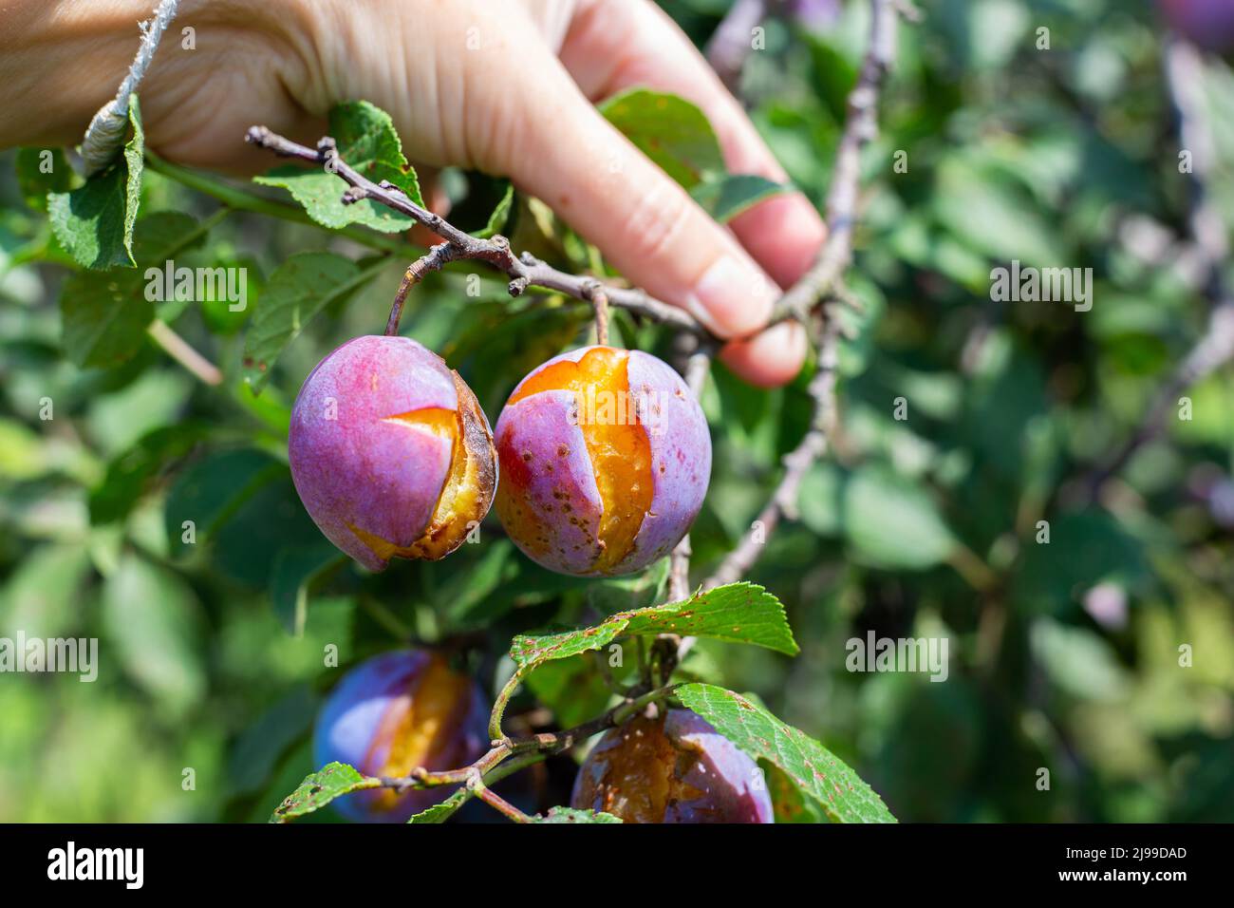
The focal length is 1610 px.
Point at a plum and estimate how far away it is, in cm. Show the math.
Location: (391, 452)
Edge pixels: (349, 341), (431, 558)
Apparent size = √((431 − 349)² + (558 − 341)²) = 232 px
Physical size ≈ 4.4 cm
Distance from the camera = focal length × physical size ÷ apparent size = 1610 × 4.4 ÷ 232 = 30.5 cm
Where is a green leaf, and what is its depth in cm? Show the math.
Location: (680, 616)
Edge pixels: (510, 649), (781, 612)
Apparent size = √((781 − 510)² + (649 − 612)²) = 274 px
Physical size ≈ 5.5 cm
Distance from the camera = focal length × physical size ÷ apparent size = 1610 × 5.5 ÷ 274 = 32.3 cm
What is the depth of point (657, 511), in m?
0.327
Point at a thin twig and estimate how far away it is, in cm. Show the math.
Location: (472, 245)
Edge pixels: (246, 138), (704, 333)
Apparent size = √((704 − 246)² + (333 − 138)²) = 498 px
Physical size ≈ 9.7 cm
Distance from the camera = focal length × physical size ÷ apparent size = 1610 × 9.7 ÷ 498 = 31.4 cm
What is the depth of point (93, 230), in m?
0.353
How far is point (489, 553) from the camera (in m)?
0.412
